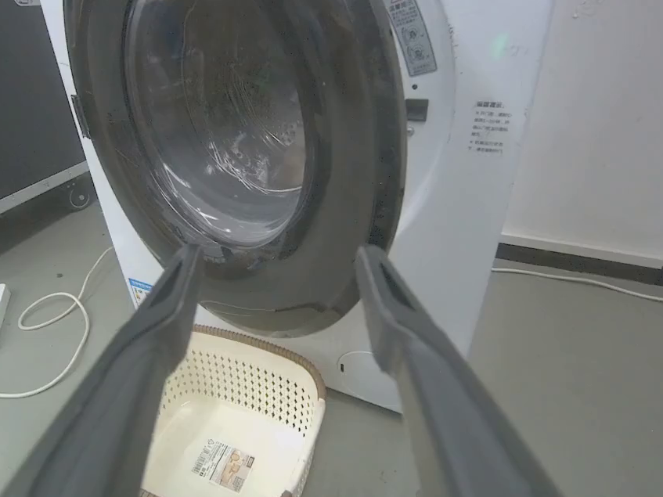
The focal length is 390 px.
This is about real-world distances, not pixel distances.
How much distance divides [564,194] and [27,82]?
1.428 m

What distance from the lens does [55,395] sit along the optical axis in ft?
2.092

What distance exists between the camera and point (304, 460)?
16.46 inches

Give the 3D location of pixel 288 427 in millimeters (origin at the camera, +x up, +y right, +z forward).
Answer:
(-281, -68, 604)

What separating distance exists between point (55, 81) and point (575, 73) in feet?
4.407

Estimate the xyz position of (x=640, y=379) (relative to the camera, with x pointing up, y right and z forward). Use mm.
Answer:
(-224, 527, 729)

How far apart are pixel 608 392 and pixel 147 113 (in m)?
0.858

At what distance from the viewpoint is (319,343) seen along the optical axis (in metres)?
0.597

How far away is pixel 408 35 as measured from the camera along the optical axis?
1.188 ft

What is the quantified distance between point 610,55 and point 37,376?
1.241m

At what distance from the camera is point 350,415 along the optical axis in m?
0.647

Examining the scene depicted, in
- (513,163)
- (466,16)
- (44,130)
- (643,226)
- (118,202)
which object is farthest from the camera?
(44,130)

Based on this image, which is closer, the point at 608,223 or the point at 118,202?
the point at 118,202

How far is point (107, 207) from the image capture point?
61.2 cm

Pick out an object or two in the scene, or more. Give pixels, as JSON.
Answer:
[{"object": "door", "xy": [350, 153]}]

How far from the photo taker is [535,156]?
877mm

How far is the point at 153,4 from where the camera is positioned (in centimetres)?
40.3

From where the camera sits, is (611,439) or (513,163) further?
(611,439)
